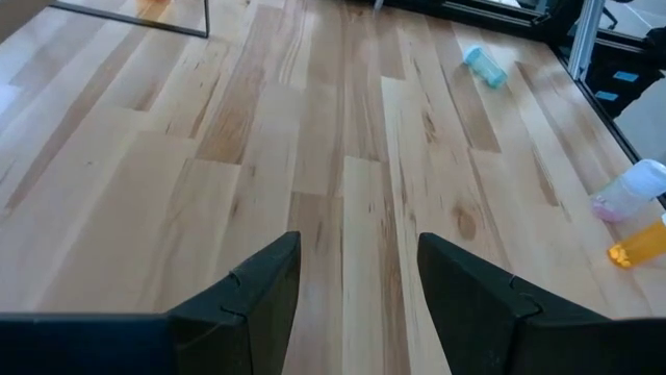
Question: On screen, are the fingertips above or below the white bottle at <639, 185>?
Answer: The fingertips appear below the white bottle at <639, 185> in the picture.

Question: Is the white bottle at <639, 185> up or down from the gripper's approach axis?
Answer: In the gripper frame, pointing straight at the white bottle at <639, 185> requires the gripper to move down.

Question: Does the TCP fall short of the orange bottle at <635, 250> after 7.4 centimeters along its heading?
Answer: yep

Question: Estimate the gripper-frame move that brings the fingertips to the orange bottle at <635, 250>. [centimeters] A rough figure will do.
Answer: Move 25 centimeters to the right, 9 centimeters down and 16 centimeters forward.

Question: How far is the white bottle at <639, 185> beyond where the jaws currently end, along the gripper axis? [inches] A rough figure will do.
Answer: Roughly 7 inches.

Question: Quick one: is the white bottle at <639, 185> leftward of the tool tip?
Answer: nope

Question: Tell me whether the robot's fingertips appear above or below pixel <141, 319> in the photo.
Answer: In the photo, the robot's fingertips are above pixel <141, 319>.

